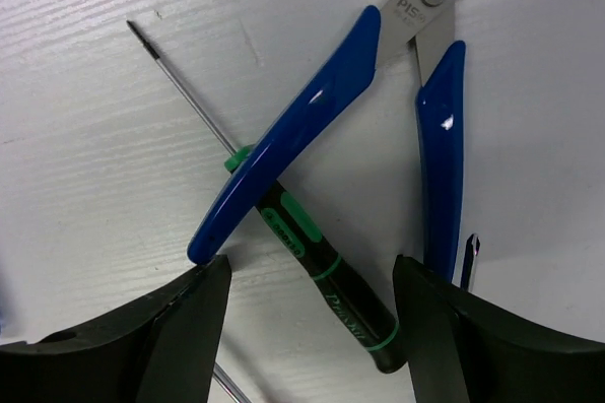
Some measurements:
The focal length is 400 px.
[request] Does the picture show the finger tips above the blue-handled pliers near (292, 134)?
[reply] no
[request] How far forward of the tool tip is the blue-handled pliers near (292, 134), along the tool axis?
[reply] around 0.9 cm
